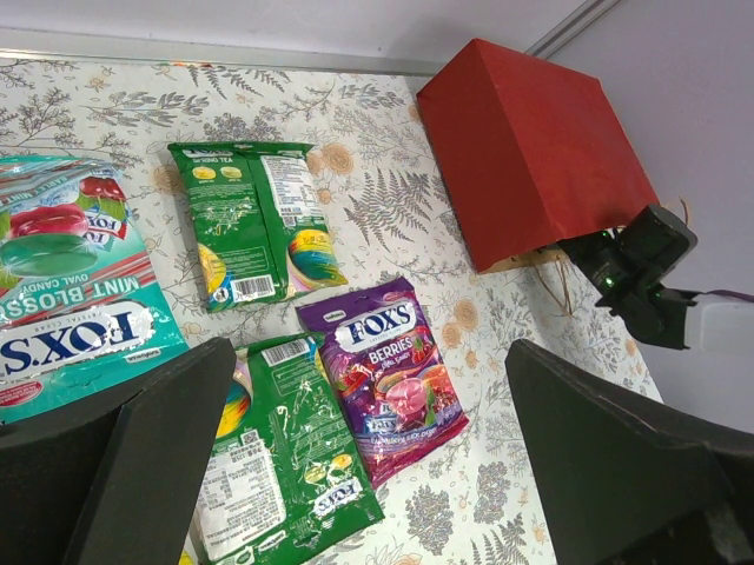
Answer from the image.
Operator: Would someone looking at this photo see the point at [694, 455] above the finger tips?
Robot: No.
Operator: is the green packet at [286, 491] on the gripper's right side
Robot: no
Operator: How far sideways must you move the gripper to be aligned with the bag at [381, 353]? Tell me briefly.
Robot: Roughly 0.4 centimetres to the right.
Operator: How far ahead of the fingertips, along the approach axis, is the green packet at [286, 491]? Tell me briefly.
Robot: 1.9 centimetres ahead.
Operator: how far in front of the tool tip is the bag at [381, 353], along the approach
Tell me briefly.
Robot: Around 15.0 centimetres forward.
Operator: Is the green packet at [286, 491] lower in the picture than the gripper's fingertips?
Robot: Yes.
